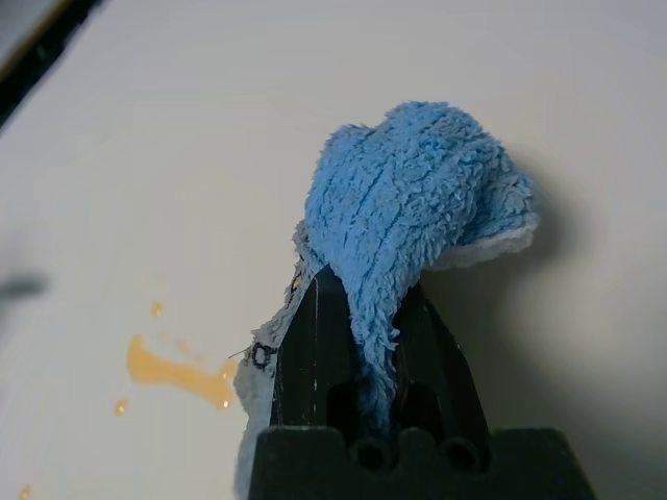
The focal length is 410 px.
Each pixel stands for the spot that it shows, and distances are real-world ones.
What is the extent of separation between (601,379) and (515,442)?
0.258 feet

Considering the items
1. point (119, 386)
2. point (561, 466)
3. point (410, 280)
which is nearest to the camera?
point (561, 466)

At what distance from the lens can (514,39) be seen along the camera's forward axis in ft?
0.653

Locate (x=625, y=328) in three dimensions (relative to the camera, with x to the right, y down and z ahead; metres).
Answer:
(0.089, 0.024, 0.122)

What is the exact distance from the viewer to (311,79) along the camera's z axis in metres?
0.278

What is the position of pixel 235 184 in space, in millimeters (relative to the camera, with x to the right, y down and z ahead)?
(-60, -42, 264)

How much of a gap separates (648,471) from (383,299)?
0.287 ft

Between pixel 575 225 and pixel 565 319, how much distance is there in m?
0.035

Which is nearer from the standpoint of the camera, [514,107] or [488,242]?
[488,242]

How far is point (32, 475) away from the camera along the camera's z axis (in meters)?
0.226

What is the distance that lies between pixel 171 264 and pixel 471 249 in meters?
0.202

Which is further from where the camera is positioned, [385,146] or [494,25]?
[494,25]

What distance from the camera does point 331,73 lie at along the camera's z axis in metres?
0.268

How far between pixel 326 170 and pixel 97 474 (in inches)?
7.71

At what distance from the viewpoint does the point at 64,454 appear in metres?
0.222

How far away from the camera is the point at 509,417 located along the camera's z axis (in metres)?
0.130

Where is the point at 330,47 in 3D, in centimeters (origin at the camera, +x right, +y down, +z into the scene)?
(0.2, -14.2, 28.6)

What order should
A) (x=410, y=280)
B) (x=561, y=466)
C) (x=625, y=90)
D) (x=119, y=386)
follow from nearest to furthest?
(x=561, y=466)
(x=410, y=280)
(x=625, y=90)
(x=119, y=386)

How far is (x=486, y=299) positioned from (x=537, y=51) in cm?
12.2

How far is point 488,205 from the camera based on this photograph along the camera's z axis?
0.111 m

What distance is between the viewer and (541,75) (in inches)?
7.09

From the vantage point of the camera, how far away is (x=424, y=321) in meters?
0.093

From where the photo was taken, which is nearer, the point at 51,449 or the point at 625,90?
the point at 625,90
